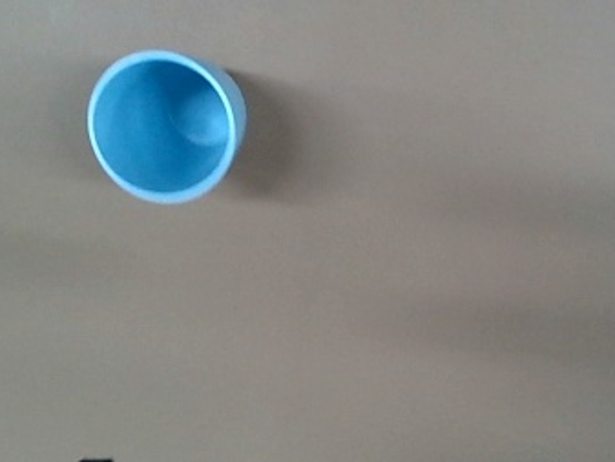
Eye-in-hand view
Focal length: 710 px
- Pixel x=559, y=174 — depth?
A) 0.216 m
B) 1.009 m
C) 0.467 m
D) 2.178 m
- C) 0.467 m
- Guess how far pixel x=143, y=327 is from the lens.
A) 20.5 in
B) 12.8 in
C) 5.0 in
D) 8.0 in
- A) 20.5 in
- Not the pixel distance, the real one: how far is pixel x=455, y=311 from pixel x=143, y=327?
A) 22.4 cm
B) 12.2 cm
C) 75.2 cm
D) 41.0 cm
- A) 22.4 cm
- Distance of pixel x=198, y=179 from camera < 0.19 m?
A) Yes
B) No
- B) No
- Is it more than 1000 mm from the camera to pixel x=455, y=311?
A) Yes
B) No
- B) No
